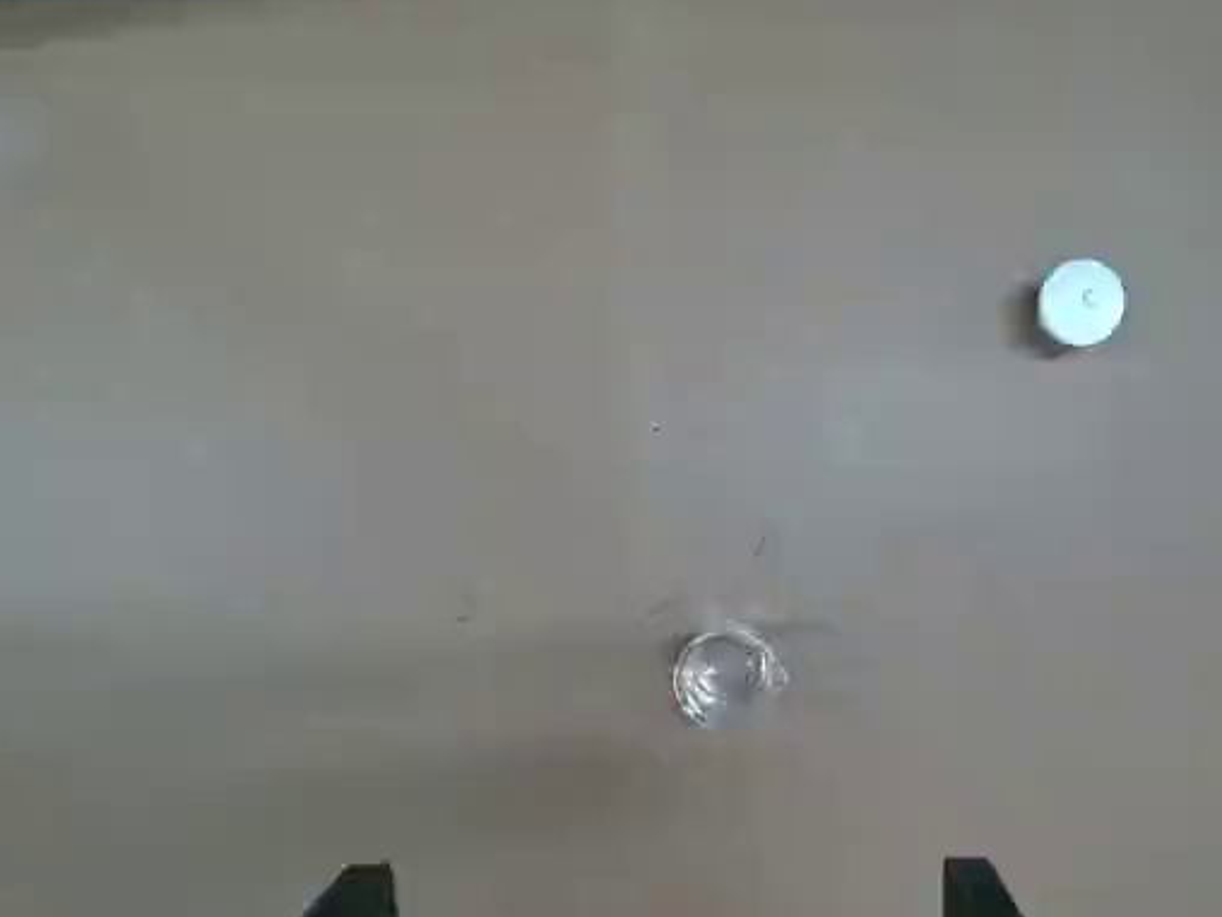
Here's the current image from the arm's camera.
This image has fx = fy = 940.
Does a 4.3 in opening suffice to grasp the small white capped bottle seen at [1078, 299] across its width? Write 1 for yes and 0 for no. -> 1
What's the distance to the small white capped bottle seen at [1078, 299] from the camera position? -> 21.9 in
